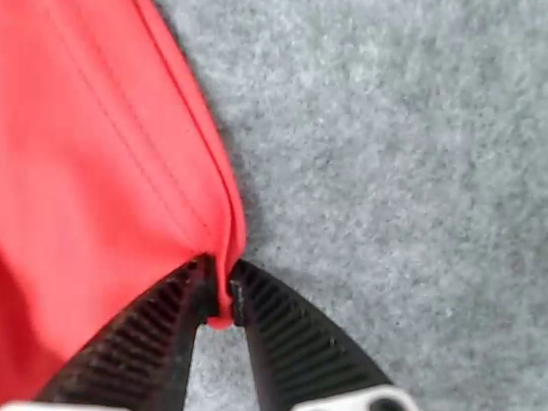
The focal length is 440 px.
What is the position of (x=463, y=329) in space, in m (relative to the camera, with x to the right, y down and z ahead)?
(0.055, 0.036, 0.132)

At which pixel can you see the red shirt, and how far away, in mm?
(65, 156), 104 mm

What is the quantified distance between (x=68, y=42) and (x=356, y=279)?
0.301ft

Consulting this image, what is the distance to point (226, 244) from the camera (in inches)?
4.37

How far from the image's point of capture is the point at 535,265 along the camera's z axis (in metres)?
0.13

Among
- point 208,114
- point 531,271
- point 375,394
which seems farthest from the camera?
point 531,271

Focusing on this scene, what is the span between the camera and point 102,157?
10.5cm

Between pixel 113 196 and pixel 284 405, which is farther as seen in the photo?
pixel 113 196

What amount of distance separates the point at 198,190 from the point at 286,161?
0.075 ft

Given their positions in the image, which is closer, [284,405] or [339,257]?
[284,405]

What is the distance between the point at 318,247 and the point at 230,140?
0.121ft

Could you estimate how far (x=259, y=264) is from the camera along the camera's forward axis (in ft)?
0.39

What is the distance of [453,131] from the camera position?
112 mm

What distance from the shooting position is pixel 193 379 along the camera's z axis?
12.9 centimetres

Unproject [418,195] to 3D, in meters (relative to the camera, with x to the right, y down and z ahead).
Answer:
(0.037, -0.003, 0.117)

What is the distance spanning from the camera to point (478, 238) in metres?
0.12

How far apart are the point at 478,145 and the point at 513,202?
0.063 ft

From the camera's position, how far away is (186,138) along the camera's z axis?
0.10m
